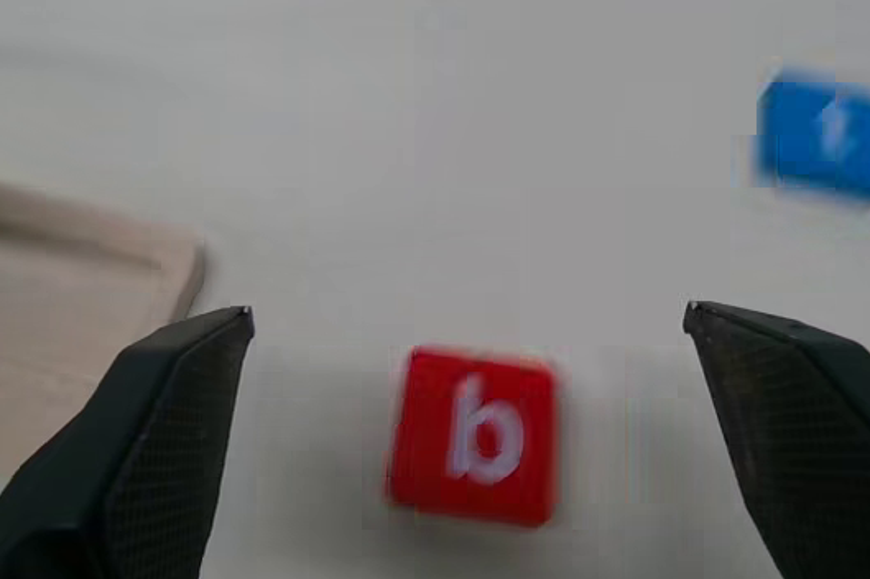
Toward the blue block seen at (826, 134): must the red block seen at (474, 448) shift left or right in the frame? -> right
If someone slid the wooden tray seen at (22, 290) over to the blue block seen at (826, 134), would it travel up or down in the frame? -> up
In this photo, with respect to the blue block seen at (826, 134), does the wooden tray seen at (22, 290) appear left or right? -> left
